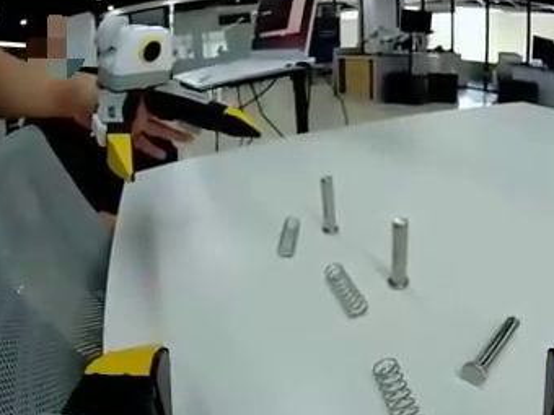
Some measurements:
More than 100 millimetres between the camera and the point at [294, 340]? yes
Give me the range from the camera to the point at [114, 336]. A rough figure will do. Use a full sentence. The estimated depth of the point at [114, 336] from the camera is 247 millimetres.
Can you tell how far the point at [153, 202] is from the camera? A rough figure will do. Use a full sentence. The range from the camera to the point at [153, 202] is 493 millimetres.
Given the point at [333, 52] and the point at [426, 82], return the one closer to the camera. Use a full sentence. Between the point at [333, 52] and the point at [426, 82], the one closer to the camera is the point at [426, 82].
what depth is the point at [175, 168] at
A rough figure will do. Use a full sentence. In camera coordinates, the point at [175, 168] has a depth of 629 millimetres.
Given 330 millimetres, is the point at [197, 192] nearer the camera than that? no
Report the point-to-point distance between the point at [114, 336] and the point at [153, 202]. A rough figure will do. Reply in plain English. Straight-line distance, the point at [114, 336] to the point at [153, 202]: 273 millimetres.
